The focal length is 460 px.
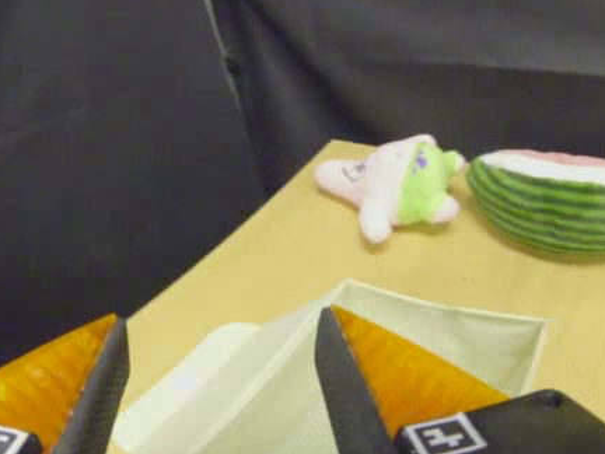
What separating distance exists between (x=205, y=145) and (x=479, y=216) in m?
0.635

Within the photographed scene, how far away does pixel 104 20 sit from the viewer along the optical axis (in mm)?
738

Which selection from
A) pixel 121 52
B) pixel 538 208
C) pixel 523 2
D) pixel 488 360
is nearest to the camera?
pixel 488 360

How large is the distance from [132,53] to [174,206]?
1.350 feet

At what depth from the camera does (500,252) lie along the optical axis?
642mm

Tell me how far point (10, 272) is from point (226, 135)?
2.009 ft

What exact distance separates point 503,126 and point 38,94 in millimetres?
900

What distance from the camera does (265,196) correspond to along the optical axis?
4.110 feet

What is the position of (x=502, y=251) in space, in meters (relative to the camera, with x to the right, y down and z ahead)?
(0.297, 0.052, 0.642)

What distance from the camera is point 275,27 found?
3.071 ft

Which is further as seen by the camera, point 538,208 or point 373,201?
point 373,201

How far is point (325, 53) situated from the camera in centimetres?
91.2

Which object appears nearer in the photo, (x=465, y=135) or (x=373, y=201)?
(x=373, y=201)

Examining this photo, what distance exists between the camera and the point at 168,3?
2.664ft

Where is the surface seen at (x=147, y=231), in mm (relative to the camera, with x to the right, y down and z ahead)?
(-349, 19, 1009)

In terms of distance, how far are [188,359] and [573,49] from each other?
0.826 meters

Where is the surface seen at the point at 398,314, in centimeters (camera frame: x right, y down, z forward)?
(8.6, 9.0, 39.6)

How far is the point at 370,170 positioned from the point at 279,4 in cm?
48.9

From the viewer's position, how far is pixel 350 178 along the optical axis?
750 mm

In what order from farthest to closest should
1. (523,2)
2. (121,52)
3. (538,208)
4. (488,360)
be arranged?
(121,52)
(523,2)
(538,208)
(488,360)

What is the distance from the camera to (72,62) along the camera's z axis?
733 millimetres

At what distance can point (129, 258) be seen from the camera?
1003 mm
